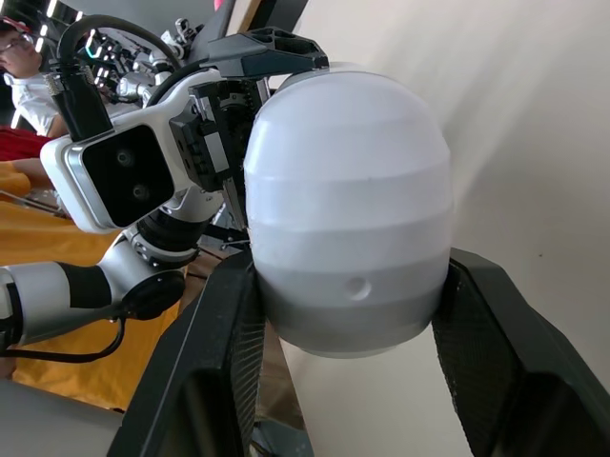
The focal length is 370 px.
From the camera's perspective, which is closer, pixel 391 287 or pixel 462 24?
pixel 391 287

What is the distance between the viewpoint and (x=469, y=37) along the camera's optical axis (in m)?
0.259

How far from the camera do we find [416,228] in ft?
0.232

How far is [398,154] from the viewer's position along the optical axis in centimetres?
7.0

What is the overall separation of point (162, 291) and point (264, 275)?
289mm

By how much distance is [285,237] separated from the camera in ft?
0.238

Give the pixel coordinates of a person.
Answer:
(24, 43)

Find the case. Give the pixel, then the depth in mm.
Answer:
(348, 219), 69 mm

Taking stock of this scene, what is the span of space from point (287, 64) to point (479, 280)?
89mm

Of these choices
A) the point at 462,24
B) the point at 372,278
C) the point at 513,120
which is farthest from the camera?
the point at 462,24

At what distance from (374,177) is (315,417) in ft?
0.811

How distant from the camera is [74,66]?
0.462 feet

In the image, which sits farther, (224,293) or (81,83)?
(81,83)

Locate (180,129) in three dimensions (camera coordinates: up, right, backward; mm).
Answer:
(44, -55, -162)

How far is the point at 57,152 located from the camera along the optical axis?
0.143 metres

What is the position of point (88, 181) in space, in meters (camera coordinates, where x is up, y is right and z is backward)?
(0.019, -0.086, -0.144)

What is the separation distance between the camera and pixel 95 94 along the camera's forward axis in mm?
147

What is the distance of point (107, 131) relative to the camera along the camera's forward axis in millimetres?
151

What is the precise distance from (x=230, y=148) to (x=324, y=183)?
0.109 m
